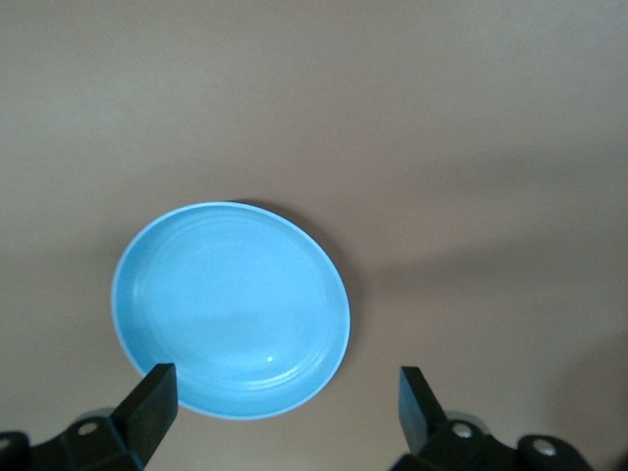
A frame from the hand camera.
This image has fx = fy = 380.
How far ahead of the fingertips is the blue plate at (231, 309), measured along the gripper's pointing direction, in inches? Number only.
Answer:
6.6
Determine the left-right offset of the blue plate at (231, 309) from the fingertips. (Unit: inches) Number only. Positive means right.
Answer:
-2.5
